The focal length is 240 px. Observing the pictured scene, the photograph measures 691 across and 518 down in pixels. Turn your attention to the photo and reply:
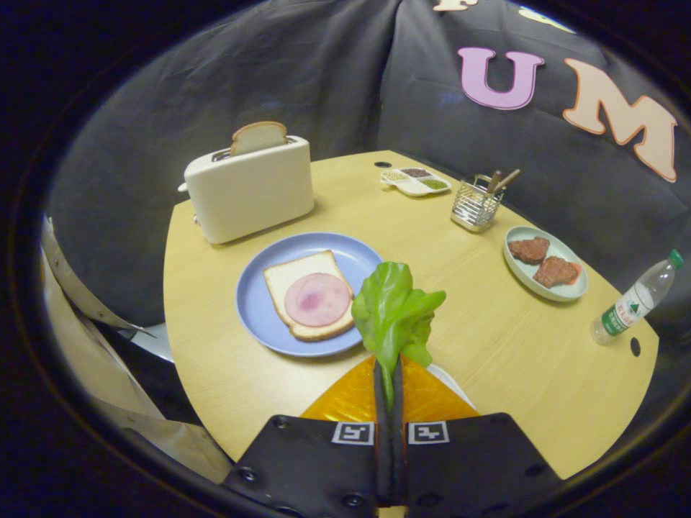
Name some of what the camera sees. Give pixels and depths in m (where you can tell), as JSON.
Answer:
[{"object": "toaster", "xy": [249, 188], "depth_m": 0.343}, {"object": "lettuce", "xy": [394, 311]}, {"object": "ham-topped bread", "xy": [308, 295], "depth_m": 0.275}, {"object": "bread slice", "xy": [258, 136], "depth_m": 0.299}]

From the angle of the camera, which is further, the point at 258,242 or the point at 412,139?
the point at 412,139

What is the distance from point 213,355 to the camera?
0.243 metres

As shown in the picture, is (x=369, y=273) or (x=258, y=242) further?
(x=258, y=242)

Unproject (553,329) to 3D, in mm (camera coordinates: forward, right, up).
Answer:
(236, 307, -123)

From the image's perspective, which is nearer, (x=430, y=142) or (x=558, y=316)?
(x=558, y=316)

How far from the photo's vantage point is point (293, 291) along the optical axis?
0.918ft

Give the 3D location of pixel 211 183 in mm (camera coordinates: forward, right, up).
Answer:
(300, -211, 131)

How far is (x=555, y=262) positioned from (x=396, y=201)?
37.1 cm

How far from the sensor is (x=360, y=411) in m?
0.079

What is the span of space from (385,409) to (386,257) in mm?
308

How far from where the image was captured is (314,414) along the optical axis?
7.8cm

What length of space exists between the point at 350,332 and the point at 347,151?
2.861 feet

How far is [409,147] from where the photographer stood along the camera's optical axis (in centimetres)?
76.7

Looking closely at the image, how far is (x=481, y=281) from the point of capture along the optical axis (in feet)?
1.060

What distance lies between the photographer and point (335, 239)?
1.166ft

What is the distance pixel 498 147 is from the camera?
49.4cm

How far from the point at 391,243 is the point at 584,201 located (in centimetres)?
51.1
